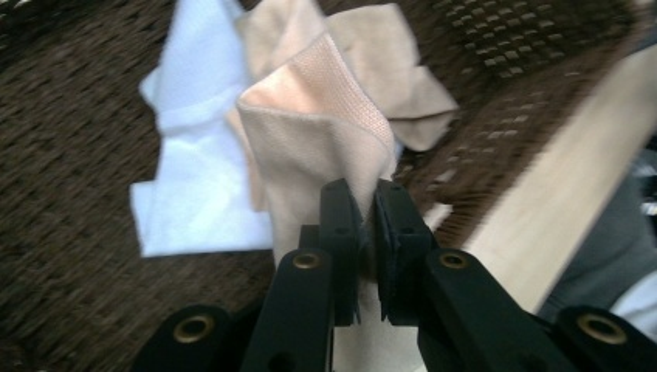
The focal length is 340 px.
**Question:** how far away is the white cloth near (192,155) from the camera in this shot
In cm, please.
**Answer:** 22.1 cm

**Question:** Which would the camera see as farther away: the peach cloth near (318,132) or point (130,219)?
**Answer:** point (130,219)

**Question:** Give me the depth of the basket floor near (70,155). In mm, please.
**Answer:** 207 mm

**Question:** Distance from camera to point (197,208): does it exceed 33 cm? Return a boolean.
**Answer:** false

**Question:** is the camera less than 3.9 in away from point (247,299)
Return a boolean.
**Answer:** false

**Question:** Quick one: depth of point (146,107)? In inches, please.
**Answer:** 8.8 in

